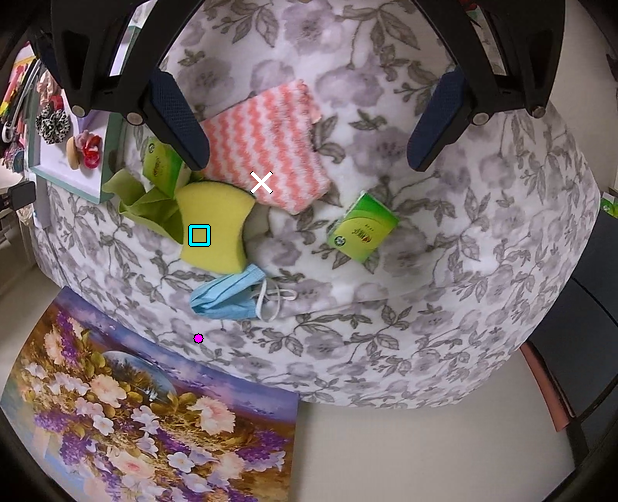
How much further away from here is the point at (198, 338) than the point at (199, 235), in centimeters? 11.8
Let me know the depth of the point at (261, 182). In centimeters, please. 21.4
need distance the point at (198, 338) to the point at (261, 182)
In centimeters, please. 28.8
